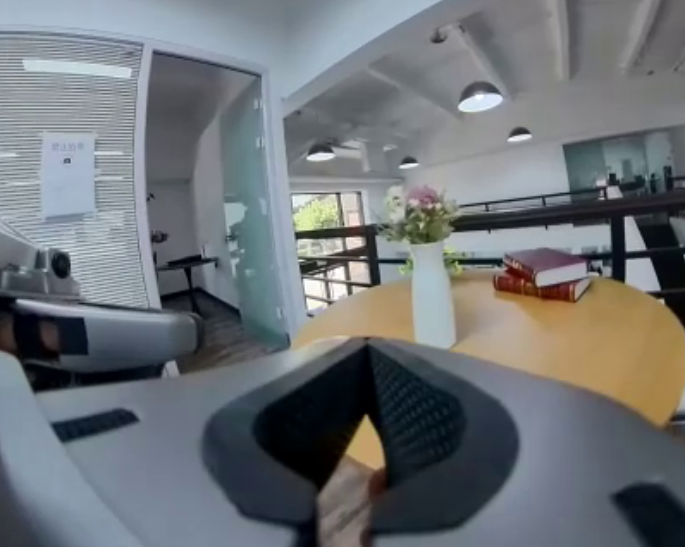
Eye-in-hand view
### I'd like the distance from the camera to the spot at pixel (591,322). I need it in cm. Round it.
Around 44 cm

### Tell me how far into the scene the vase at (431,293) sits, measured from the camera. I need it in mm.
Around 513 mm

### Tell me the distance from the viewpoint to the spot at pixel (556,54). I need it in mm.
Around 2537 mm

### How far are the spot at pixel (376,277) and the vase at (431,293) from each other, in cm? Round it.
Around 113 cm

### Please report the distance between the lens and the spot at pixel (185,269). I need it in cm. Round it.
Around 313 cm

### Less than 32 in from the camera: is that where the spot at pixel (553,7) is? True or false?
False

